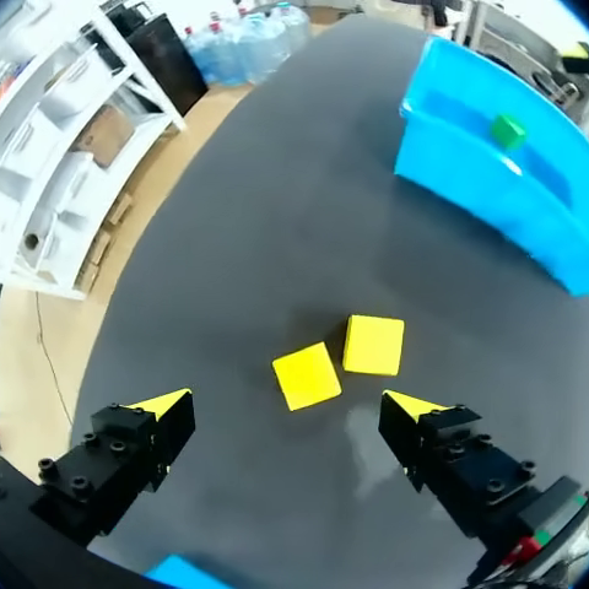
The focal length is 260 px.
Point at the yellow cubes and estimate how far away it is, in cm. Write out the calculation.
Pixel: (307, 377)
Edge pixels: (280, 387), (334, 367)
Span in pixels = √((334 - 280)² + (387 - 367)²) = 58 px
Real span ≈ 3.2 cm
Depth = focal length × real span / span in pixels = 260 × 3.2 / 58 = 14.3 cm
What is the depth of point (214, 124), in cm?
111.9
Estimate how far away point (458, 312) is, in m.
0.155
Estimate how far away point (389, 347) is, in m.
0.132
